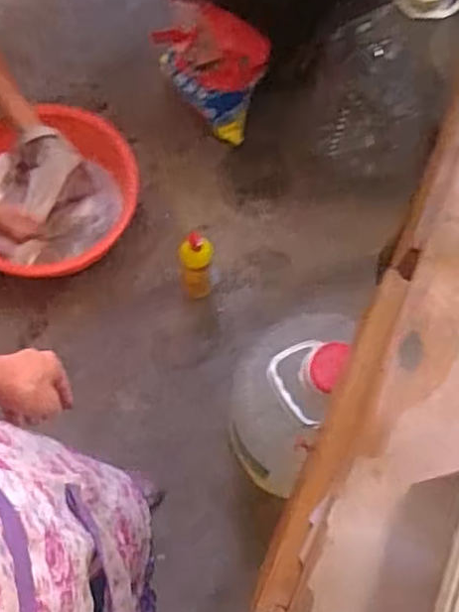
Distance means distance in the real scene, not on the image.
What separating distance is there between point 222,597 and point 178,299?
24.26 inches

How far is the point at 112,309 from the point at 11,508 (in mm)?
1126

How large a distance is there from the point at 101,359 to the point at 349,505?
0.931m

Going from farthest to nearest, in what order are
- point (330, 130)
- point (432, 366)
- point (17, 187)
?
point (330, 130), point (17, 187), point (432, 366)

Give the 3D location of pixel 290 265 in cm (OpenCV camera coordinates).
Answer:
(13.1, -8.3, 149.0)

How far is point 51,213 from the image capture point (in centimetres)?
147.7

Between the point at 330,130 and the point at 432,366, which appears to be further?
the point at 330,130

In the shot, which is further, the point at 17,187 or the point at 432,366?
the point at 17,187

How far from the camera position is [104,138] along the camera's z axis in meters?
1.409

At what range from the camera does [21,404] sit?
0.589m

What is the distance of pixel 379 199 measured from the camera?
1.534m

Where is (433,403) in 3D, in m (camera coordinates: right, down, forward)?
(0.167, 0.082, 0.552)

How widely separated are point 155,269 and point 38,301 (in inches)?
10.99

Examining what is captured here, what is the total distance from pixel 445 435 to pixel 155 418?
880mm

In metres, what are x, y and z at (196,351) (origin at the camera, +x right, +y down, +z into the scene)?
(-0.072, 0.102, 1.404)

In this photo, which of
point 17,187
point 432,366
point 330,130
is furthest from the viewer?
point 330,130

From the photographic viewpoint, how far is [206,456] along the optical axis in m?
1.318

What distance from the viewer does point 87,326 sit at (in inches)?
56.63

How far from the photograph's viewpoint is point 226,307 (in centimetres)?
143.7

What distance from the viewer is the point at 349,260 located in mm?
1472

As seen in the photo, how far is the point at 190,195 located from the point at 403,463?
1145mm

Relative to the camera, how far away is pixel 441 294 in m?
0.592
